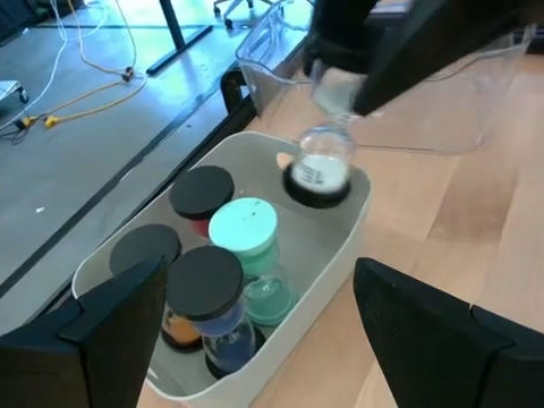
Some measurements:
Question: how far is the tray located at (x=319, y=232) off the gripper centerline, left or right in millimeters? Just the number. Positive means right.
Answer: 74

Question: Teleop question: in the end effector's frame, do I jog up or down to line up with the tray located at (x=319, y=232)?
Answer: down

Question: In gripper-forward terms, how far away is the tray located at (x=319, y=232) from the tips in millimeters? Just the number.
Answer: 210

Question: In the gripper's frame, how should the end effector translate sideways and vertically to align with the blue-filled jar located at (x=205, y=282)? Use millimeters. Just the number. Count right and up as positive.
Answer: (-21, -53)

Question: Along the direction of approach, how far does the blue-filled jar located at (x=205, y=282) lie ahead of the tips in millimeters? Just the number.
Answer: 81

